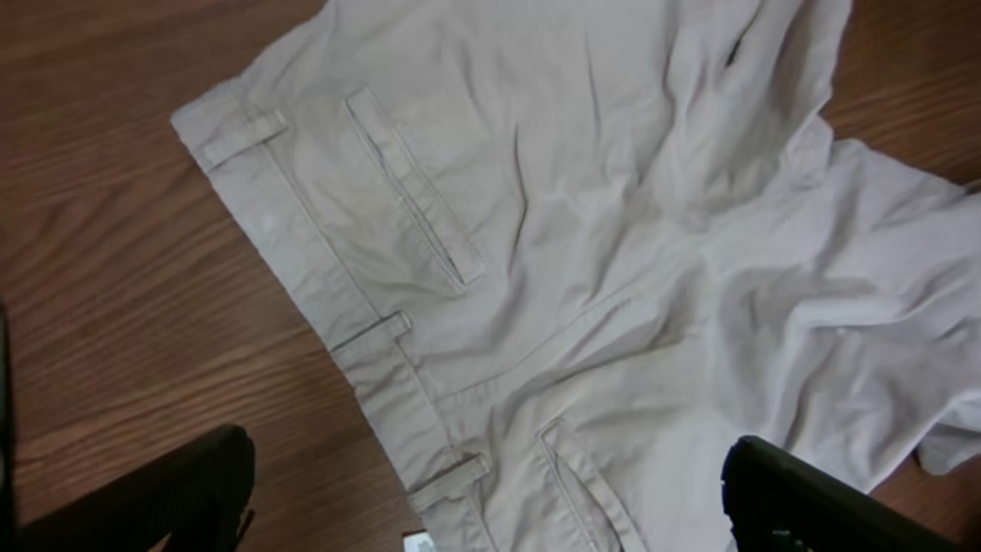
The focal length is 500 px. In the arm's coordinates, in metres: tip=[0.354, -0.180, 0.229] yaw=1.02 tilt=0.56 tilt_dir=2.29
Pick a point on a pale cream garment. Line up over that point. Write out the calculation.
Pale cream garment: at (615, 276)
Spot straight below the gripper: (424, 353)
Gap right in the picture ≈ 0.132 m
Gap up in the picture ≈ 0.054 m
Picture right, in the arm's axes = (cos(yaw), sin(yaw)) = (cos(1.02), sin(1.02)) = (0.523, 0.852)
Picture up, in the arm's axes = (-sin(yaw), cos(yaw)) = (-0.852, 0.523)
Move = gap right × picture right + gap up × picture up = 0.132 × (0.523, 0.852) + 0.054 × (-0.852, 0.523) = (0.023, 0.141) m
New position = tip + move = (0.354, -0.180) + (0.023, 0.141) = (0.377, -0.039) m
Distance to move = √(0.023² + 0.141²) = 0.143 m
Lined up already (within 0.02 m)? 0.143 ≥ 0.02, so no
